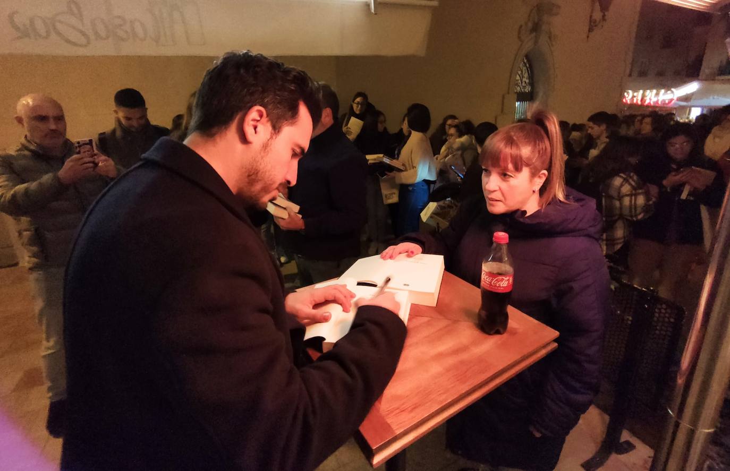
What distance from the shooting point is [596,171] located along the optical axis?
2809 millimetres

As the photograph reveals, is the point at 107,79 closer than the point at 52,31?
No

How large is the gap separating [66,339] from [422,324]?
872mm

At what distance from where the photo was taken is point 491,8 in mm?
5406

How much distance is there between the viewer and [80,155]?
206 cm

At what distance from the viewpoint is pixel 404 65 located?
6418mm

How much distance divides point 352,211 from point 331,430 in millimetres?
1636

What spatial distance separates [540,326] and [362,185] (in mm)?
1388

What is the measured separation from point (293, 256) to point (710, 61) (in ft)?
9.67

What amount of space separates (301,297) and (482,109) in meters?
5.35

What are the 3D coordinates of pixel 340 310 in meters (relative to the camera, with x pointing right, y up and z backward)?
(-0.07, -0.22, -1.14)

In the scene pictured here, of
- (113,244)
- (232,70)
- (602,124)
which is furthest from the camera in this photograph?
(602,124)

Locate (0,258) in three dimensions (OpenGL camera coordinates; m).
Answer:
(-4.18, -0.27, -4.43)

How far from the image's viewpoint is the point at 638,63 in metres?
4.46

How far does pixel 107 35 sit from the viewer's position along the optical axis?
4.39 feet

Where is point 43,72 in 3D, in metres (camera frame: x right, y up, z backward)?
(-3.68, 1.87, -4.43)

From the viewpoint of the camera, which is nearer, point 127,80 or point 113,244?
point 113,244

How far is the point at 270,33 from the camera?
160 cm

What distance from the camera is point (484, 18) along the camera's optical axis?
5.49 m

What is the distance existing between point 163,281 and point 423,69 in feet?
20.8

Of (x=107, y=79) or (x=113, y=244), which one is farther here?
(x=107, y=79)

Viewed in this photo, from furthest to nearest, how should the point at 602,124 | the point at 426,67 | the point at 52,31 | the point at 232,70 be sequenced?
the point at 426,67, the point at 602,124, the point at 52,31, the point at 232,70

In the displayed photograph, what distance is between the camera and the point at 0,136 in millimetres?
4211
